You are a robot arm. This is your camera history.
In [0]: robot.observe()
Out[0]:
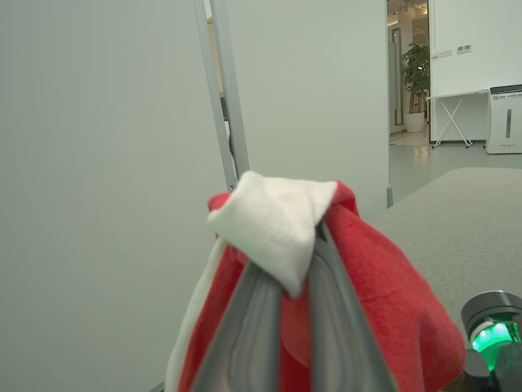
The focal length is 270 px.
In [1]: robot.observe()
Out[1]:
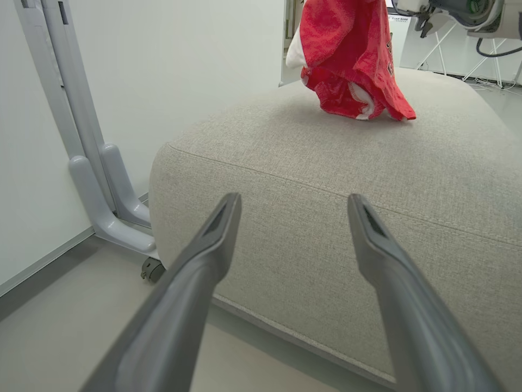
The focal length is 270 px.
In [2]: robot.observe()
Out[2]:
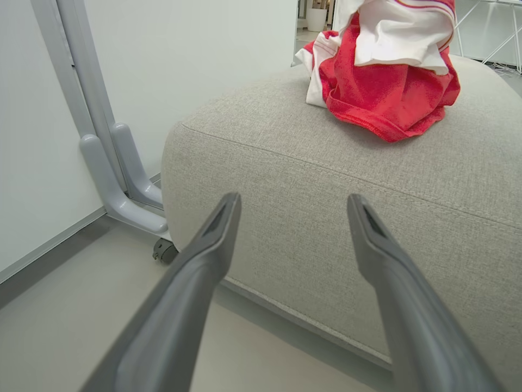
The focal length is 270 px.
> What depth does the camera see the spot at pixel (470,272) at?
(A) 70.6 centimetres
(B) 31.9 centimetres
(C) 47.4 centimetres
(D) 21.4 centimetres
D
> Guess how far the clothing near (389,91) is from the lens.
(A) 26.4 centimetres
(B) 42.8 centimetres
A
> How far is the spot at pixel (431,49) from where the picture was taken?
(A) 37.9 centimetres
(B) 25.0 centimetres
B
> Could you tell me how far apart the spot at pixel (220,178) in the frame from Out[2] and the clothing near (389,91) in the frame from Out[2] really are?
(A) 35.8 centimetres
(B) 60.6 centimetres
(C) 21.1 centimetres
C
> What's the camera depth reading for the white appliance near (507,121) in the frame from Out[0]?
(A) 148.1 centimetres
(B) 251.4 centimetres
B
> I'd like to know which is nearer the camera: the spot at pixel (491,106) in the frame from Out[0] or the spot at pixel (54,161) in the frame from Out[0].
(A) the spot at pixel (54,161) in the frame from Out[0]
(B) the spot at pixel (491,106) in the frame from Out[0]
A
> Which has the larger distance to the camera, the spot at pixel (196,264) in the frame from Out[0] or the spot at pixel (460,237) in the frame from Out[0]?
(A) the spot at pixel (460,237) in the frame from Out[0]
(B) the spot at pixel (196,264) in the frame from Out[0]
B
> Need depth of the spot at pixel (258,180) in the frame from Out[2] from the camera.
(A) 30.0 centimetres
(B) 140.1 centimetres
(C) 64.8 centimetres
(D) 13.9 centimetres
A
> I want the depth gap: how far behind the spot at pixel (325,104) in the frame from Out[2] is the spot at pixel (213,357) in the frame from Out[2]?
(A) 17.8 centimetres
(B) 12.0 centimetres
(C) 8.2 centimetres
B
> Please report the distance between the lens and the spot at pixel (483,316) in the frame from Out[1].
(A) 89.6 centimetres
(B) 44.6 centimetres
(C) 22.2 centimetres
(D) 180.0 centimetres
C
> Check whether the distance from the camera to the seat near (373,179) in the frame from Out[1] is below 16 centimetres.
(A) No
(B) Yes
A
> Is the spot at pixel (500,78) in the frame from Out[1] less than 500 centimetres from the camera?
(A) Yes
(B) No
A
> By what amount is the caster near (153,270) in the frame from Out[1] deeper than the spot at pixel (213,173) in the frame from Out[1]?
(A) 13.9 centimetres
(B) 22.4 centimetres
B
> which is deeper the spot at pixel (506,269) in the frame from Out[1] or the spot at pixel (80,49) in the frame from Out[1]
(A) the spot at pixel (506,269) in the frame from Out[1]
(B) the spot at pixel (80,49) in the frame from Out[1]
B
